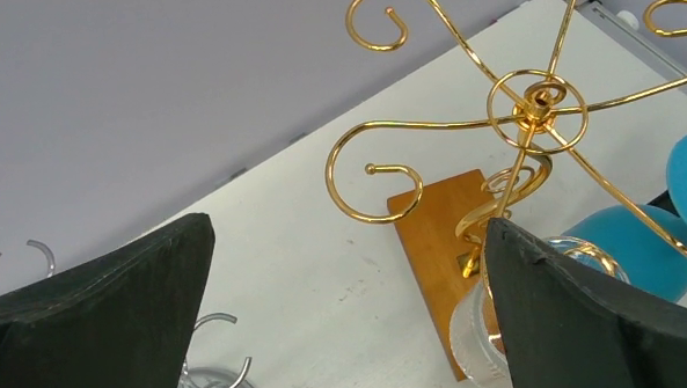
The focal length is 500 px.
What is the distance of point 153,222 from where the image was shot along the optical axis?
0.63 meters

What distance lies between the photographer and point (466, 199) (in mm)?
583

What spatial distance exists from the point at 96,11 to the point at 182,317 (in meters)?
0.34

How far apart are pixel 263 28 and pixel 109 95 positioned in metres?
0.16

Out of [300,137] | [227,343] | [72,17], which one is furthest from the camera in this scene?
[300,137]

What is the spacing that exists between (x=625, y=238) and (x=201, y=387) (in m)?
0.42

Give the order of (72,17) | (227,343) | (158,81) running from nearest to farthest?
(72,17)
(158,81)
(227,343)

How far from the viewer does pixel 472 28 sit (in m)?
0.72

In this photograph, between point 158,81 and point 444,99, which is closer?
point 158,81

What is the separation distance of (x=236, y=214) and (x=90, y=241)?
167 millimetres

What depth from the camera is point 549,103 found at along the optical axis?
10.55 inches

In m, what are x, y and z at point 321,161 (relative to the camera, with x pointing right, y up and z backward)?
(-0.027, 0.042, -0.643)

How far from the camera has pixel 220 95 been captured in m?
0.54

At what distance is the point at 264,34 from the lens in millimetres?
504

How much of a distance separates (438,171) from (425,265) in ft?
0.43

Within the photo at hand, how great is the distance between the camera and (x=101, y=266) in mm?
102

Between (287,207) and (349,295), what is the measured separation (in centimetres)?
13.2

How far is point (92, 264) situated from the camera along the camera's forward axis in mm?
104

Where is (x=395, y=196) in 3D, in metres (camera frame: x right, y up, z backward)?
(0.063, -0.002, -0.600)

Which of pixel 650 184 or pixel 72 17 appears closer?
pixel 72 17

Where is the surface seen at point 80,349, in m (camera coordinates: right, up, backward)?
(-0.043, -0.025, -0.084)

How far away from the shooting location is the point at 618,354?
70mm
